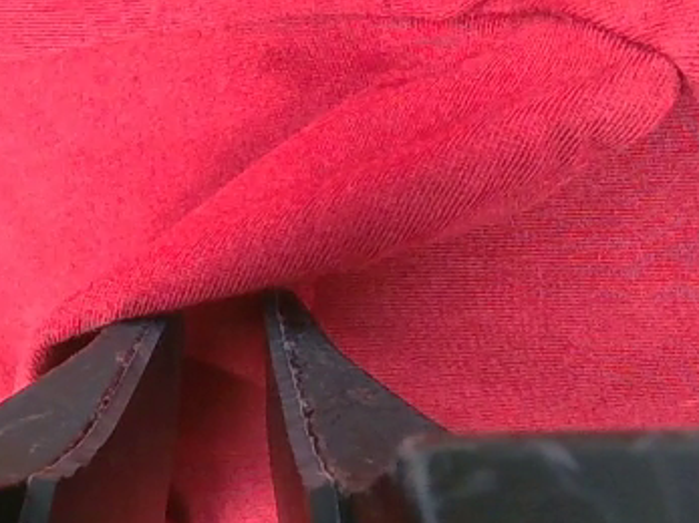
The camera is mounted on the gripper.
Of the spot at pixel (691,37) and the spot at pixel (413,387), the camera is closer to the spot at pixel (691,37).
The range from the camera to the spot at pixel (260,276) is 124 millimeters.
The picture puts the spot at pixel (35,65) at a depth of 150 millimeters.
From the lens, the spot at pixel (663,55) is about 111 millimeters away.
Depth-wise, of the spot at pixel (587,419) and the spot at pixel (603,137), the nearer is the spot at pixel (603,137).
